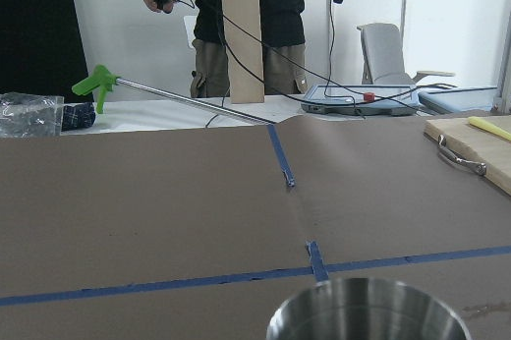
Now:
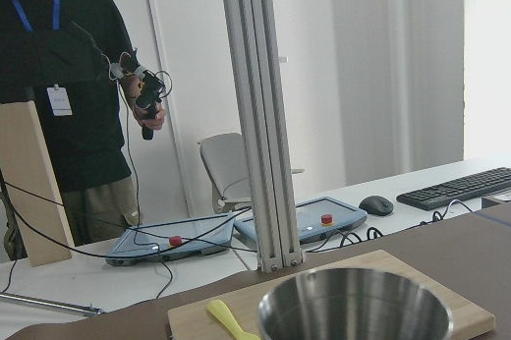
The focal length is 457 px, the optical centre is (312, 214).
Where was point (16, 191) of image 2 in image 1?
[231, 26]
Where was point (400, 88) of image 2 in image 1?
out of view
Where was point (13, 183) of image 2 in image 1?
[230, 18]
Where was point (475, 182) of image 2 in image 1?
out of view
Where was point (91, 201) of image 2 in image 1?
[272, 61]
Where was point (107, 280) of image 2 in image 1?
hidden
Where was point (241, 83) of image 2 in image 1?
out of view
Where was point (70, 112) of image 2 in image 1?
out of view
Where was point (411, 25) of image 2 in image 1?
out of view
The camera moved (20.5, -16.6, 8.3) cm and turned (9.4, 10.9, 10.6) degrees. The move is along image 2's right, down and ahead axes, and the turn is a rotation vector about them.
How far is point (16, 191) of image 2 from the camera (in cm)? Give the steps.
Match in image 1: (231, 26)
Lens distortion: small
With the camera's turn undone = (231, 26) rotated by (-9.4, -10.9, -10.6) degrees = (116, 126)
Parallax in x = 116 − 16 = 100 px
Pixels from centre = 116 − 312 = -196 px
Depth = (focal length × move right − pixels from centre × move ahead) ÷ parallax = (457 × 20.5 − (-196) × 8.3) ÷ 100 = (9368.5 − (-1626.8)) ÷ 100 = 10995.3 ÷ 100 = 110.0 cm
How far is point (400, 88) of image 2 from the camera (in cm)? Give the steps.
Match in image 1: out of view, so can't triangulate
Estimated depth ≈ 258.0 cm
